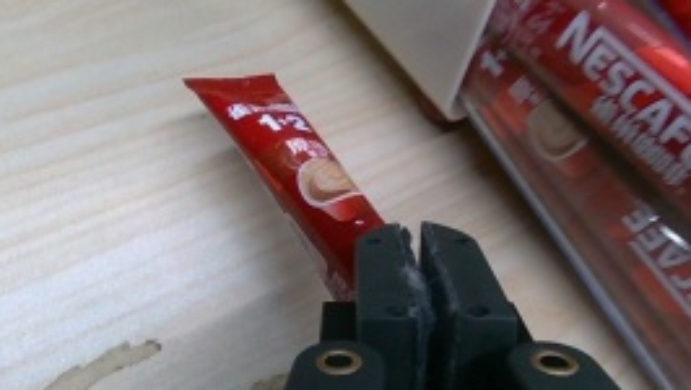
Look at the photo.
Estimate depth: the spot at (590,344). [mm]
Roughly 146 mm from the viewpoint.
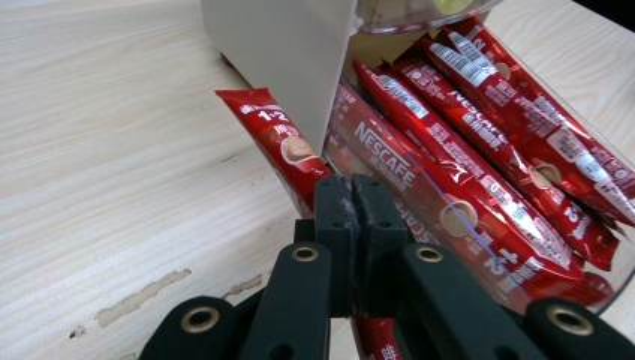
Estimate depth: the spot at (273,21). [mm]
Roughly 175 mm from the viewpoint.
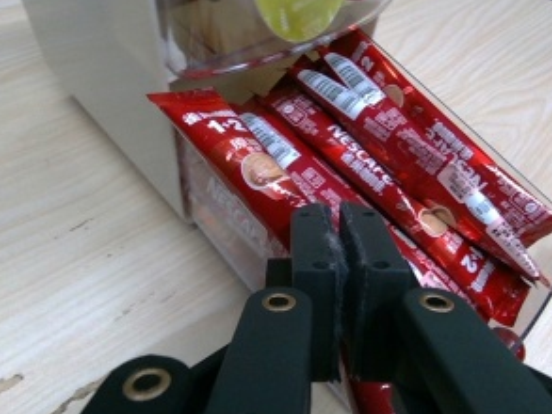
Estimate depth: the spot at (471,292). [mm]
Roughly 165 mm from the viewpoint.
